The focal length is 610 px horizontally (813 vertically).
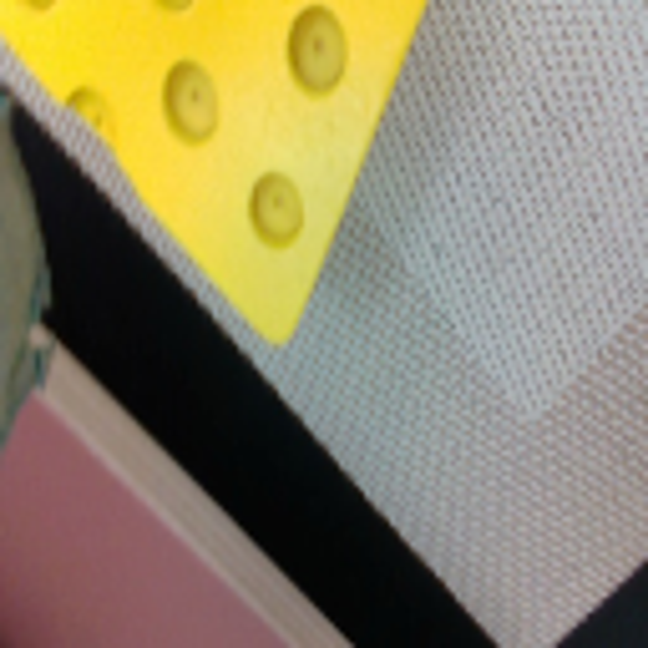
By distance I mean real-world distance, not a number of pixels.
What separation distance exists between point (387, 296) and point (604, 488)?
6.4 cm

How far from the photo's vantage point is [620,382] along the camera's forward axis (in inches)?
5.54

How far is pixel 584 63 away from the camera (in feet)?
0.399

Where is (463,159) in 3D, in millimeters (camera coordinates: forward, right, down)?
(127, 29, -26)

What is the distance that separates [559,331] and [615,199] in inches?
0.93

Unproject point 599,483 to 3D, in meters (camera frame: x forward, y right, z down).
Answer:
(0.148, 0.066, 0.027)

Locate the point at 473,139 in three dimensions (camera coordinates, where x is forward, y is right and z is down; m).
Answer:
(0.126, 0.030, -0.029)

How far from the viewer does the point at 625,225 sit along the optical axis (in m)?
0.131

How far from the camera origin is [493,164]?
0.417 feet

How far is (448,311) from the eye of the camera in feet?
0.445

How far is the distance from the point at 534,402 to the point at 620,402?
2.0cm

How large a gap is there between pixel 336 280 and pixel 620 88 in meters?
0.062

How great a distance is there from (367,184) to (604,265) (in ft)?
0.173

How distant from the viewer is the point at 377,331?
0.137 meters

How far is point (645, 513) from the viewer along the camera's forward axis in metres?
0.150

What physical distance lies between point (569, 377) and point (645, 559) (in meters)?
0.044

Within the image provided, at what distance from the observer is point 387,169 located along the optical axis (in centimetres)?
12.7

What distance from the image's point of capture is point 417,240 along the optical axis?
13.1 cm
